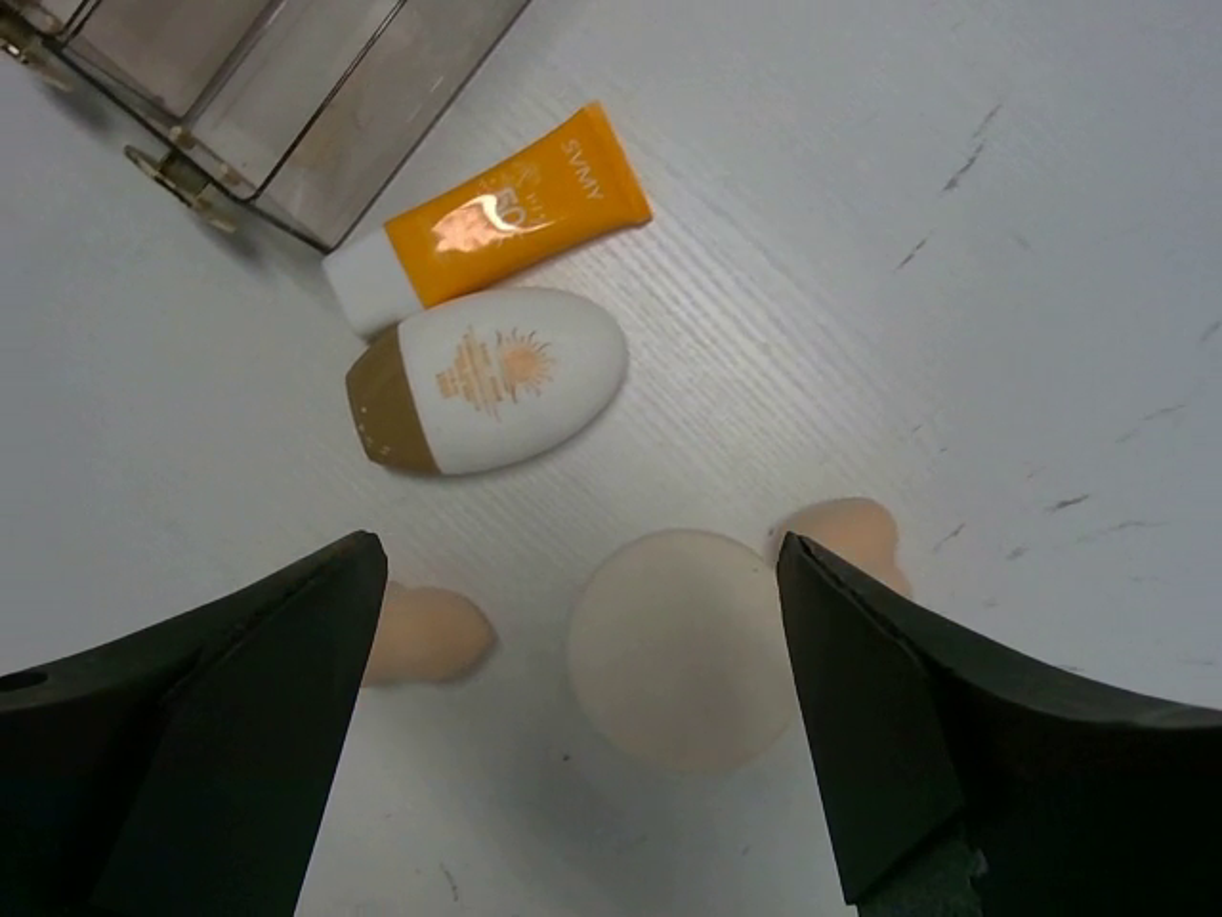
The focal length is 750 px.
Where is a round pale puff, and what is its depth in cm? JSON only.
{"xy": [680, 677], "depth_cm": 27.8}
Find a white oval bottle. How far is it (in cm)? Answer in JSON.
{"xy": [485, 381], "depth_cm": 25.7}
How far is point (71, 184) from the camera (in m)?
0.292
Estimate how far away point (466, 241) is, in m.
0.264
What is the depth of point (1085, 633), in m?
0.269
